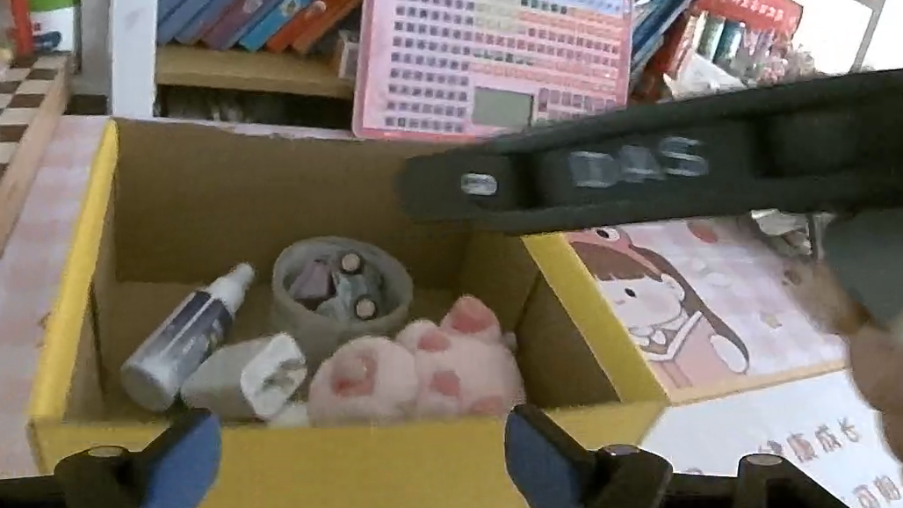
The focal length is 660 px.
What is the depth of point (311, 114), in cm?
70.3
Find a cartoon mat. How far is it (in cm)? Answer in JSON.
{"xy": [714, 307], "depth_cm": 52.6}
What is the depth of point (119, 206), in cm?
37.5
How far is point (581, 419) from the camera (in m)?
0.233
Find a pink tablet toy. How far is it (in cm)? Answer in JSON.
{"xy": [491, 41], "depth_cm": 64.2}
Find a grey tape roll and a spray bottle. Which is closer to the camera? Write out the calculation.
Grey tape roll: pixel (341, 291), depth: about 37.5 cm
Spray bottle: pixel (188, 337), depth: about 34.0 cm
Compare the depths: 34.0 < 37.5
Closer to the camera: spray bottle
